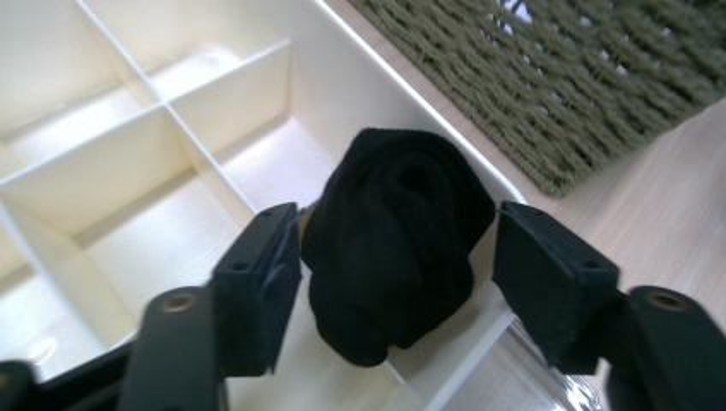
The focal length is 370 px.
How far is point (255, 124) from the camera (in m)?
0.186
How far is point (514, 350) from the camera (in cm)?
17.5
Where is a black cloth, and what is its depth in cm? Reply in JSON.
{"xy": [401, 218], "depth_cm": 10.9}
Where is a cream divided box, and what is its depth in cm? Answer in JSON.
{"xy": [187, 107], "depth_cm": 14.3}
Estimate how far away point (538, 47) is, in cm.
17.0
